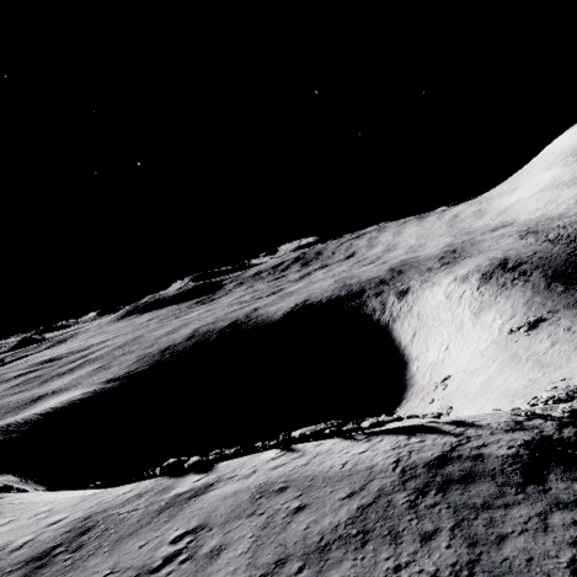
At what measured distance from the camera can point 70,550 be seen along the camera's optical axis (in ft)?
48.6

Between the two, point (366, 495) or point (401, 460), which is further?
point (401, 460)

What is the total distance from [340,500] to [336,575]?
3180 millimetres

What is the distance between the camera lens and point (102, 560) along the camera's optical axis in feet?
44.9

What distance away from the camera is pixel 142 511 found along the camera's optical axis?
16275 millimetres

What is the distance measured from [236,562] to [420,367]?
64617mm

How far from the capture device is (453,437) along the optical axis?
57.1ft

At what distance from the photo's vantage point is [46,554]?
49.2 feet

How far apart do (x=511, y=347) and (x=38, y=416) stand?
76.7m

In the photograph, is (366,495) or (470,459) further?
(470,459)

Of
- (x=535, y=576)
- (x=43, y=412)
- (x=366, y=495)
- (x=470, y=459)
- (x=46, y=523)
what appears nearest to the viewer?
(x=535, y=576)

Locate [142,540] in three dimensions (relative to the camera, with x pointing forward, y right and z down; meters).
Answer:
(14.24, -5.38, 9.21)

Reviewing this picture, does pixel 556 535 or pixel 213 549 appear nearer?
pixel 556 535

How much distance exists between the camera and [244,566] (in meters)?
11.7

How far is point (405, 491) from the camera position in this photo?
13.6 m

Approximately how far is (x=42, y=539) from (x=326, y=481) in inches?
483

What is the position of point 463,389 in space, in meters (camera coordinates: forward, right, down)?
(56.51, 24.02, 14.04)

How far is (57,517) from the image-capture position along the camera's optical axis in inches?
716

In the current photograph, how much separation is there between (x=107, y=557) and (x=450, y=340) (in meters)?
65.6

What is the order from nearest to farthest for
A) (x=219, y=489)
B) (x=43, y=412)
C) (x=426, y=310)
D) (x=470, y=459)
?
(x=470, y=459)
(x=219, y=489)
(x=43, y=412)
(x=426, y=310)

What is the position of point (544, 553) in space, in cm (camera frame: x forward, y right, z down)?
(1043, 638, 665)

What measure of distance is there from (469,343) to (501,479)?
184 feet

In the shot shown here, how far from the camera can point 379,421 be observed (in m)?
19.6
